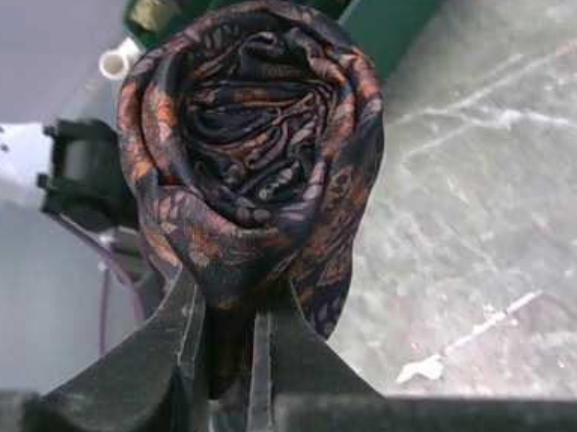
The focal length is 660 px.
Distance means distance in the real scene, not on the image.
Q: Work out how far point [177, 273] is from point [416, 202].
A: It comes to 14.6 in.
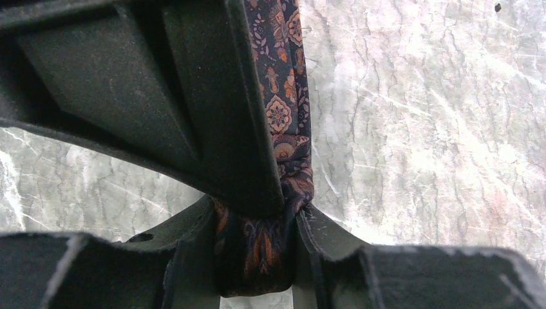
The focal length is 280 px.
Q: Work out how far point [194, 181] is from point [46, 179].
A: It comes to 4.7 in.
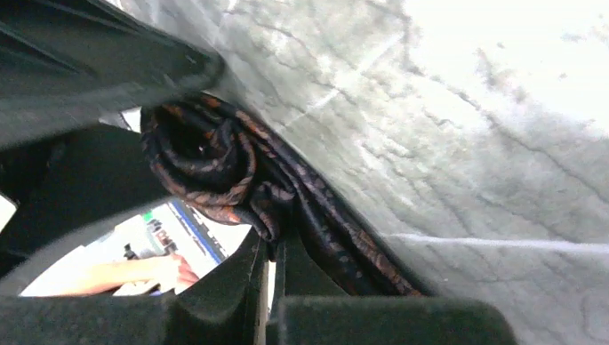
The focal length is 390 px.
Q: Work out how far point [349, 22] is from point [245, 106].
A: It comes to 2.5 in.
